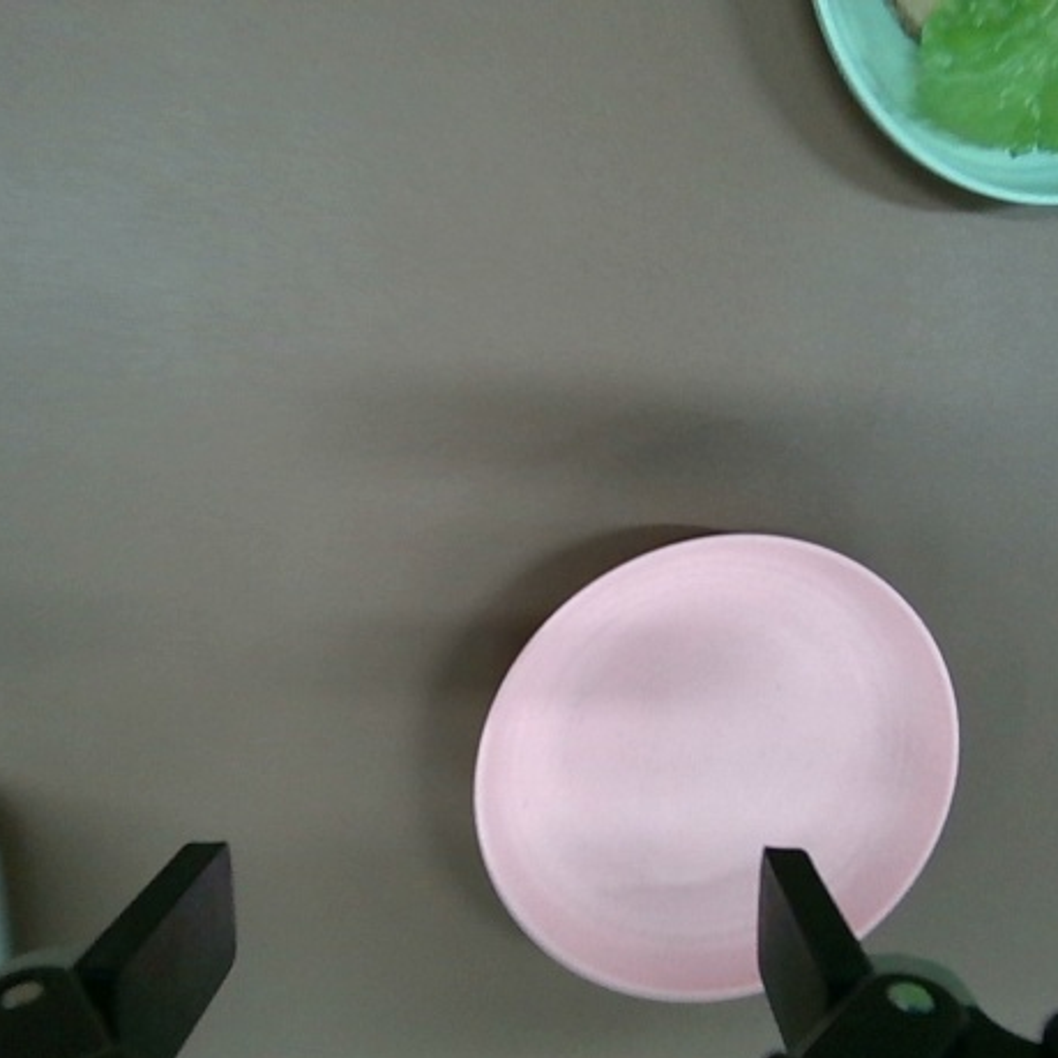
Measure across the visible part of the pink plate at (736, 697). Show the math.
Actual size ≈ 19.8 cm
Edges: (494, 879), (938, 648)
Apparent size = sqrt((938 - 494)^2 + (879 - 648)^2) = 500 px
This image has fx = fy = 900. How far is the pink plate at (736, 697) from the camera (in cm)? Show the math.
Distance = focal length * actual size / apparent size = 900 * 19.8 / 500 = 35.6 cm
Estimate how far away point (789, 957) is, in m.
0.129
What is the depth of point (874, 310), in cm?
34.4
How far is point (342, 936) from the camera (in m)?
0.373
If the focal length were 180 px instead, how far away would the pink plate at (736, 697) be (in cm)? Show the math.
Distance = focal length * actual size / apparent size = 180 * 19.8 / 500 = 7.1 cm
